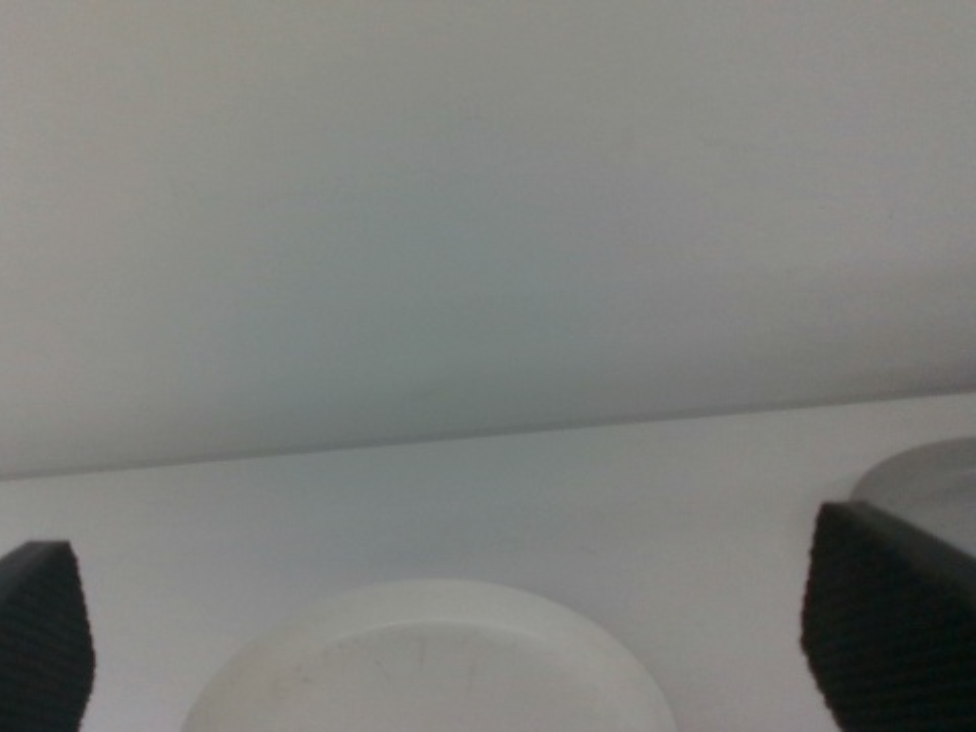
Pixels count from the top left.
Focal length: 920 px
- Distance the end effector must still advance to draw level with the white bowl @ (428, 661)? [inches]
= 9.1
